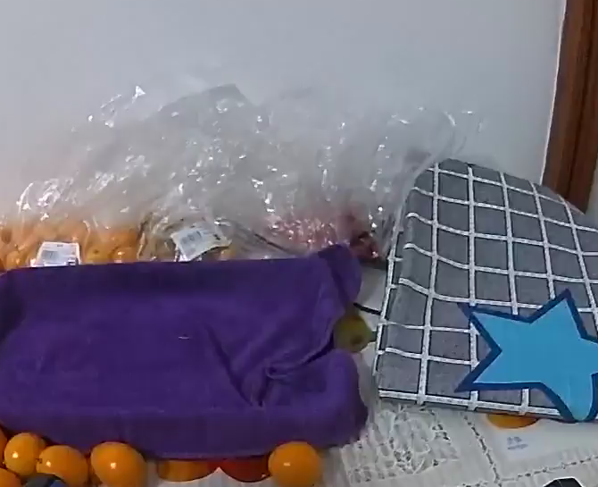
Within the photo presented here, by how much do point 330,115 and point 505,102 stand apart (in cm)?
30.5

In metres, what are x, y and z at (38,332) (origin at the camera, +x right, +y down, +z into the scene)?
(-0.246, 0.078, 0.472)

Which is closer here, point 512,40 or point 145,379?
point 145,379

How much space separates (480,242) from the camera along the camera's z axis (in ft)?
1.719

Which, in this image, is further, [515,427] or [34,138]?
[34,138]

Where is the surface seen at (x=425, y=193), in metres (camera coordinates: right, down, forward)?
(0.130, -0.054, 0.561)

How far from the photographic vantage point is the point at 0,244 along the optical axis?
1.933ft

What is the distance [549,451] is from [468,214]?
27.1 cm

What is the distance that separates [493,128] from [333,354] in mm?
442

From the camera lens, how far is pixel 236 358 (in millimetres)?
437

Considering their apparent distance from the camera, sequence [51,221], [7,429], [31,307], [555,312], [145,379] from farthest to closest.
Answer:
1. [51,221]
2. [31,307]
3. [555,312]
4. [145,379]
5. [7,429]

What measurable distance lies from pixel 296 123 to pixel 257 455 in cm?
29.5

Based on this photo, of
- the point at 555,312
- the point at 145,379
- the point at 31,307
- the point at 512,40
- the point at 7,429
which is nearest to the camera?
the point at 7,429

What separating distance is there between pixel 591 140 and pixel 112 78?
603 mm

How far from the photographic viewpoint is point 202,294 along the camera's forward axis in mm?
516

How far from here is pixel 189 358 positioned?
17.28 inches

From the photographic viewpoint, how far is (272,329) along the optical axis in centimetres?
46.9

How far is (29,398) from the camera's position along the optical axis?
1.288 feet

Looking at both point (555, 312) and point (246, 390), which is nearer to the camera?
point (246, 390)

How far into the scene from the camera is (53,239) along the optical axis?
57.7 cm

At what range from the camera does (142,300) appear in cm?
51.3

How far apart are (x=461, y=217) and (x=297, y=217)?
169mm

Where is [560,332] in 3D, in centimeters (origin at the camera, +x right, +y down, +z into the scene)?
(22.5, 7.1, 42.9)
